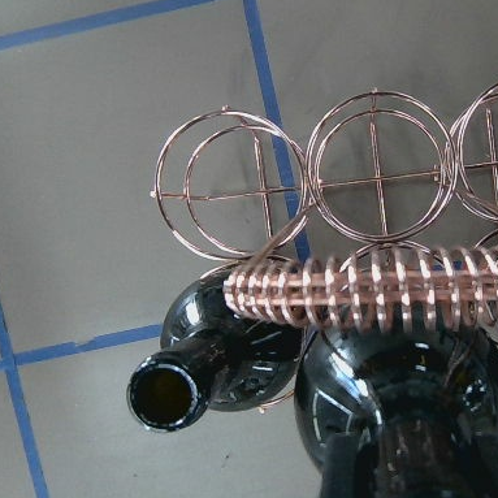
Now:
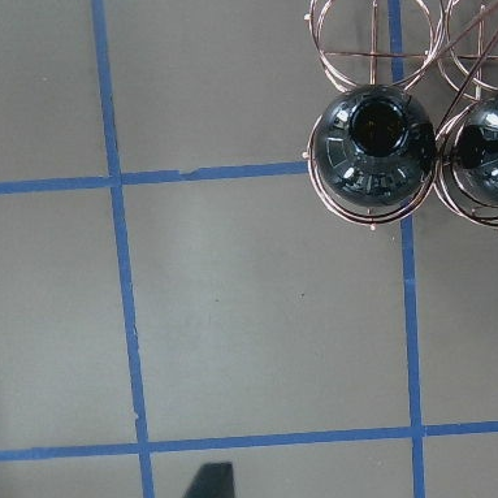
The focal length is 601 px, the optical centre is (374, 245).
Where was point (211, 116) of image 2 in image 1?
[100, 280]
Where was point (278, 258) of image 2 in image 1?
hidden
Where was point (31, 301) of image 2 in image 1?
out of view
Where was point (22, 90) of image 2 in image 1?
out of view
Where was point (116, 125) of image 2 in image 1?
[2, 304]
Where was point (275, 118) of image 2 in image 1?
[168, 273]
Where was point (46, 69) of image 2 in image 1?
out of view
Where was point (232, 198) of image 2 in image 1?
[135, 363]
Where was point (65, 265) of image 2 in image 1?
out of view
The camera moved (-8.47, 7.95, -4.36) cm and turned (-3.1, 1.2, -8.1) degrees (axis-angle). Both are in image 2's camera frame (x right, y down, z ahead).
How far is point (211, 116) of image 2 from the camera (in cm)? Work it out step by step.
Same point in image 1: (100, 280)
Lens distortion: small
With the camera's turn undone = (100, 280) rotated by (3.1, -1.2, 8.1) degrees = (85, 208)
Parallax in x = 85 - 211 = -126 px
Pixels from centre = 85 - 374 = -289 px
Depth = (focal length * move right - pixels from centre * move ahead) / parallax = (601 * (-8.47) - (-289) * (-4.36)) / (-126) = (-5090.47 - 1260.04) / (-126) = -6350.51 / (-126) = 50.4 cm
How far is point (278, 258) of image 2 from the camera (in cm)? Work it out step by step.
Same point in image 1: hidden, so can't triangulate
Estimated depth: about 51.9 cm
